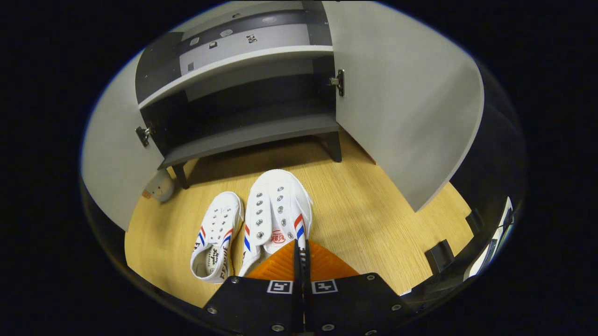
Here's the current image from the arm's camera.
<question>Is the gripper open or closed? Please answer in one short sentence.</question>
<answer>The gripper appears to be closed or nearly closed.</answer>
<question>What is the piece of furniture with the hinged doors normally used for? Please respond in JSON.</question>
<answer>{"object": "cabinet", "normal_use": "storing items on shelves behind doors"}</answer>
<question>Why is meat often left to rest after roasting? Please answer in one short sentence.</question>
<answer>Resting helps the meat retain its juices when it is carved.</answer>
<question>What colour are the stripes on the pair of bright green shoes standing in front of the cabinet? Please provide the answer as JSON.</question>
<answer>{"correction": "The shoes are white, not bright green.", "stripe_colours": ["red", "blue"]}</answer>
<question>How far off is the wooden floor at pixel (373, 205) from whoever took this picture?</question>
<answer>About 272 mm.</answer>
